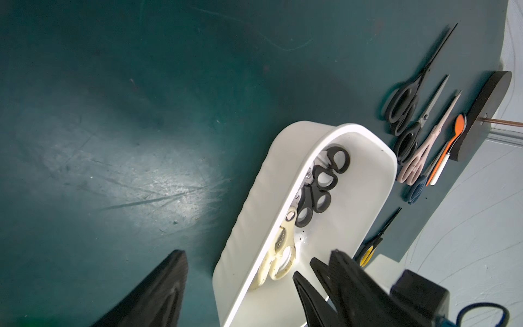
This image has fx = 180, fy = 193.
Input: Of the two sideways gaps around the black-handled scissors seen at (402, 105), is the gap to the left border the larger one?
Output: yes
Input: Would a person facing the camera need to reach to their right to get the black-handled scissors?
Output: no
